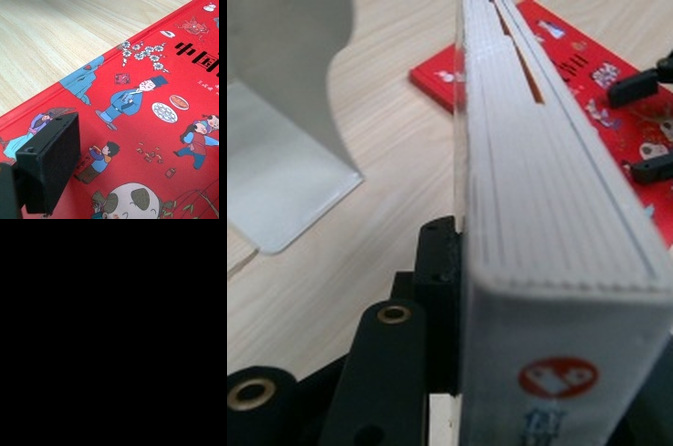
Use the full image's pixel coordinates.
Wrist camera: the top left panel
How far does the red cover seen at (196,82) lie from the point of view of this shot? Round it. 12 centimetres
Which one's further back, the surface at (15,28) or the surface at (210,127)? The surface at (15,28)
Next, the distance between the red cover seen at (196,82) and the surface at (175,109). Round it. 3 centimetres
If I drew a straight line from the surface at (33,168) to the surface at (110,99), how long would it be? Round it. 7 centimetres
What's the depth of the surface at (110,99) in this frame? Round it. 12 centimetres
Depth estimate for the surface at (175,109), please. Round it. 11 centimetres
